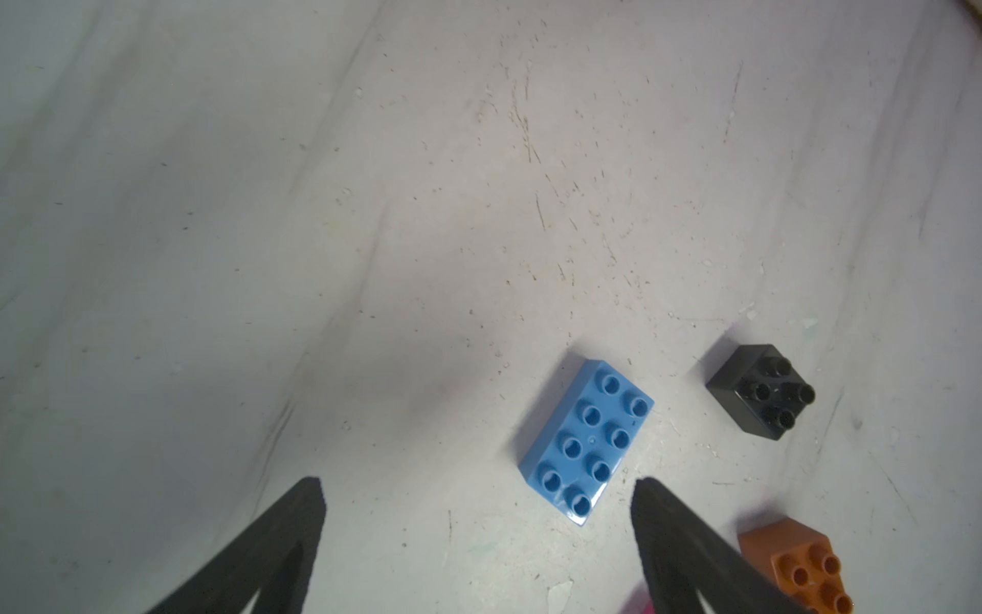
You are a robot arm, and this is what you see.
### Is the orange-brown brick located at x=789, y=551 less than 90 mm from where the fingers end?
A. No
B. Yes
A. No

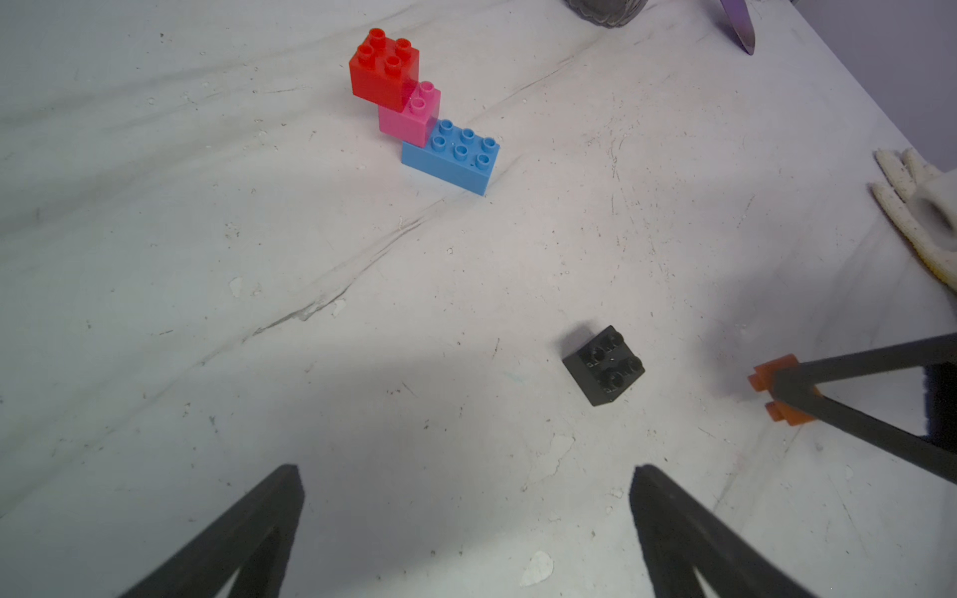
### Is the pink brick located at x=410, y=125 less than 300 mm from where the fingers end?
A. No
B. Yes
B. Yes

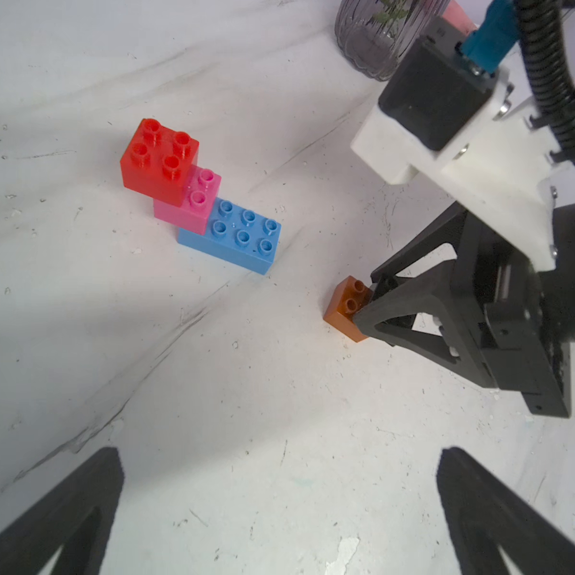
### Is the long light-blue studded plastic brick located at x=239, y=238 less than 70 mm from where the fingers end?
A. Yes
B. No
B. No

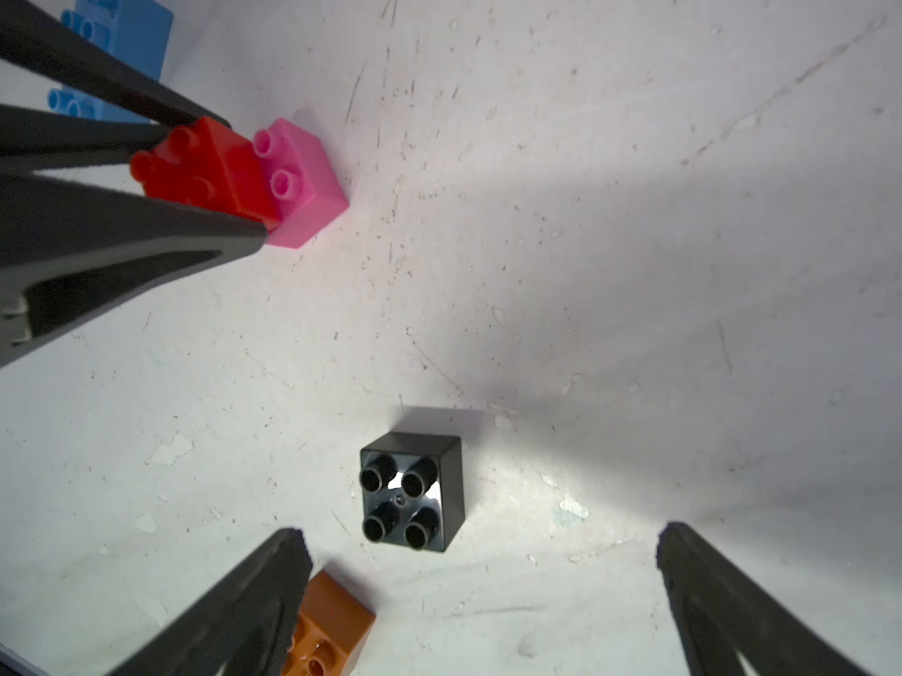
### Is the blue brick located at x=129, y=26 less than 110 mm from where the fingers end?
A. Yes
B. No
B. No

